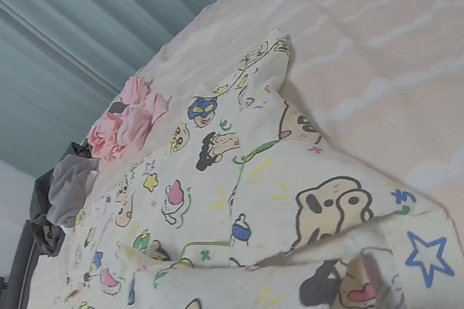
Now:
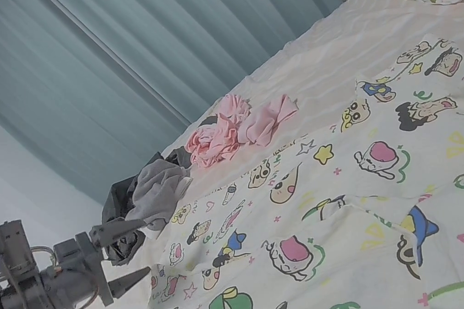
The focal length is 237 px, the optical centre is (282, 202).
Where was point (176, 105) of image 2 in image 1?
[103, 75]
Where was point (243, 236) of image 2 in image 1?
[101, 254]
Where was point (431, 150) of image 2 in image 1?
[203, 199]
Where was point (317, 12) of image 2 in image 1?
out of view
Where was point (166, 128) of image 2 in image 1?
[95, 97]
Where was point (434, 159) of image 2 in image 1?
[202, 210]
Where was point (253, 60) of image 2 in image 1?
[180, 22]
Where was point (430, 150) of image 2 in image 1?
[205, 198]
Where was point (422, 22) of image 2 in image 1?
[291, 6]
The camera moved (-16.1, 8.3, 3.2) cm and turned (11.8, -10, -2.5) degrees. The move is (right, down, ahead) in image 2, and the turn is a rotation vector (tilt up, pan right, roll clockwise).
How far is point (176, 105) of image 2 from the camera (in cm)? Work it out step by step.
In image 1: (103, 75)
Lens distortion: too large to triangulate
Depth ≈ 154.5 cm
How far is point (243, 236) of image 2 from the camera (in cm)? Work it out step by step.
In image 1: (101, 254)
Lens distortion: too large to triangulate
Depth ≈ 26.6 cm
